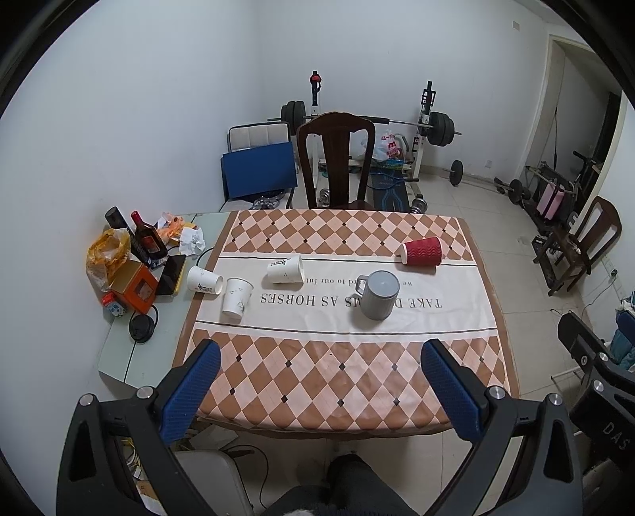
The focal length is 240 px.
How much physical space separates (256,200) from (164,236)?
71.4 cm

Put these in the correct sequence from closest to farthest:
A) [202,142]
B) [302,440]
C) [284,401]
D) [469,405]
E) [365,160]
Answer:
1. [469,405]
2. [284,401]
3. [302,440]
4. [202,142]
5. [365,160]

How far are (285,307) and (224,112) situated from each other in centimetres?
123.6

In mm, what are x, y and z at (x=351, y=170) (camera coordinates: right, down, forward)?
(320, -959, 2242)

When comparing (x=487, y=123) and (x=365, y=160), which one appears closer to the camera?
(x=365, y=160)

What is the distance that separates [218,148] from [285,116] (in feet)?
2.471

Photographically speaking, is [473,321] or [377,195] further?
[377,195]

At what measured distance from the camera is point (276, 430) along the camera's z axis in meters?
0.421

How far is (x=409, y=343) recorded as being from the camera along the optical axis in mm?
515

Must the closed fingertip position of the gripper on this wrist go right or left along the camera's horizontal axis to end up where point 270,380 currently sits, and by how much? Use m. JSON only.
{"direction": "left", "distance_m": 0.101}

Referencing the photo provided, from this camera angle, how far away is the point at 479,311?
549 millimetres

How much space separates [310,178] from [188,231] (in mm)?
690

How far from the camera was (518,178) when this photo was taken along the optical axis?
6.782 feet

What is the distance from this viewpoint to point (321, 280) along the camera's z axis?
63.4 centimetres

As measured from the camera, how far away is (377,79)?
1625 millimetres

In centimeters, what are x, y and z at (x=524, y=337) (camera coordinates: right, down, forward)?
(133.0, 44.1, 112.5)

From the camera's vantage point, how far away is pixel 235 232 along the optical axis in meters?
0.764

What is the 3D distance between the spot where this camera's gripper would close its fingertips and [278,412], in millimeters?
397

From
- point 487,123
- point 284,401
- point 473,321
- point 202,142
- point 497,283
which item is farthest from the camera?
point 487,123

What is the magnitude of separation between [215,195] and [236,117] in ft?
1.924

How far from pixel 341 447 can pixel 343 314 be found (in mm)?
732

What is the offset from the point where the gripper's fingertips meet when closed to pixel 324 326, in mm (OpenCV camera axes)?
(14, 97, 420)

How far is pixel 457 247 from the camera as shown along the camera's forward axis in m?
0.694

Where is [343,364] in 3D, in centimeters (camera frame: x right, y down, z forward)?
(5.3, 20.3, 49.1)

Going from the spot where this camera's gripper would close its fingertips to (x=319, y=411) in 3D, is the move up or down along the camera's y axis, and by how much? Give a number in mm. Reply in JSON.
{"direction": "down", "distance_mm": 248}

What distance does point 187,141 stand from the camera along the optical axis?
86.0cm
